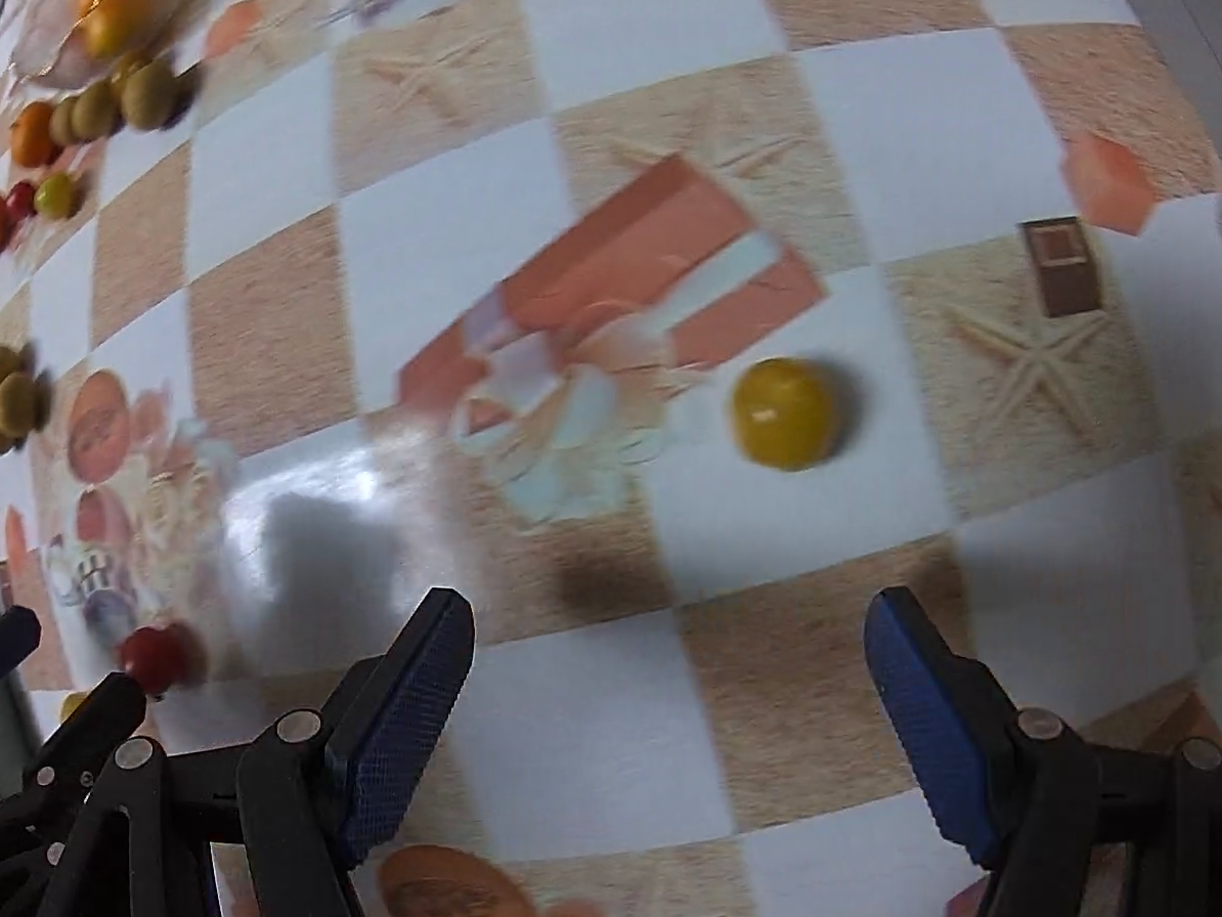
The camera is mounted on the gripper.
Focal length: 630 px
1. How wide does the yellow tomato at pixel <783, 415> measure, in cm? Just the number.
2.3
2. Depth to the yellow tomato at pixel <783, 415>, please. (Unit: cm) Just the number.
12.3
